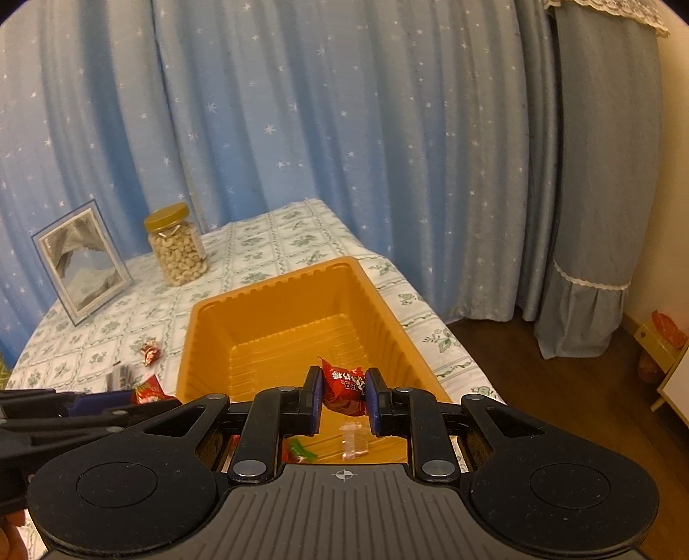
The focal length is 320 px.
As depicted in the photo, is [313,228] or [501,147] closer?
[313,228]

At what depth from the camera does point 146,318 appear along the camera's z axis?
1.596ft

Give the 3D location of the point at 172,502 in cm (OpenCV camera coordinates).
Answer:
(-3.0, 3.6, 4.3)

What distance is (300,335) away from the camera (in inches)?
15.44

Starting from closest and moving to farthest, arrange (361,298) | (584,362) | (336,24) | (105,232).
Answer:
(361,298) < (105,232) < (336,24) < (584,362)

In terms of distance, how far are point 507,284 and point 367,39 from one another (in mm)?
1076

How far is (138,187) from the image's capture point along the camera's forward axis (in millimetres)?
737

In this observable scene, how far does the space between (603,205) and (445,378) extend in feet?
3.081

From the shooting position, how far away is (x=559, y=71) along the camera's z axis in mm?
708

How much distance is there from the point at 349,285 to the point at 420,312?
0.093m

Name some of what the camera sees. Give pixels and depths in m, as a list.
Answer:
- smaller red candy packet (345, 388): 0.131 m

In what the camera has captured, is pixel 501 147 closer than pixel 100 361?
No

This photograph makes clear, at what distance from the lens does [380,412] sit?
9.4cm

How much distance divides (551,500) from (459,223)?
3.989 ft

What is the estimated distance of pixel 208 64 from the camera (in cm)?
62.5

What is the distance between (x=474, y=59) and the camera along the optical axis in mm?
797

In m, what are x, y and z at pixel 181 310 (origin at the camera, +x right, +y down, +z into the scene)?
(-0.267, 0.020, 0.484)

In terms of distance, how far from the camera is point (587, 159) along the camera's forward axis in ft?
2.358
